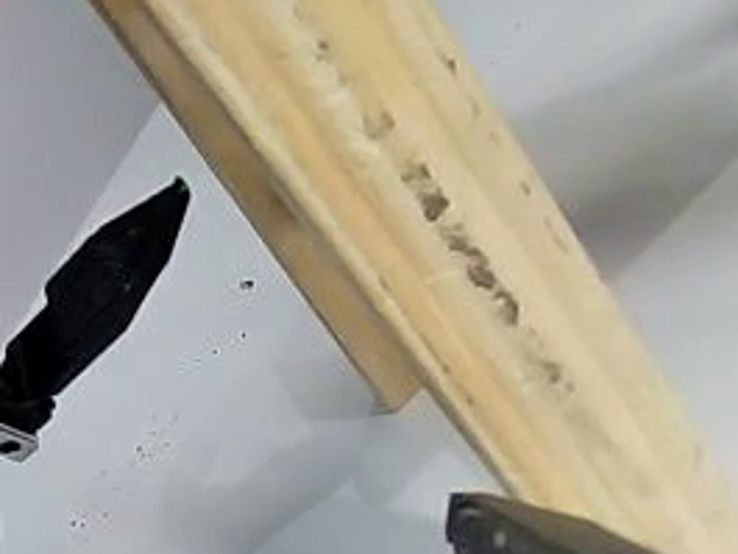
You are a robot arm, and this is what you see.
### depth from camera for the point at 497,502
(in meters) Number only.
0.098

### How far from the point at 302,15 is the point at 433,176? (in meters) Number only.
0.032

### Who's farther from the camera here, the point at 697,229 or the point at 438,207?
point at 697,229

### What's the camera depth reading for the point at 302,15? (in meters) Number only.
0.134

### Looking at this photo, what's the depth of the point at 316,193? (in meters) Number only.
0.138

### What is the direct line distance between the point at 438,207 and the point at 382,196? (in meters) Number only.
0.010

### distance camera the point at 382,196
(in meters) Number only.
0.142

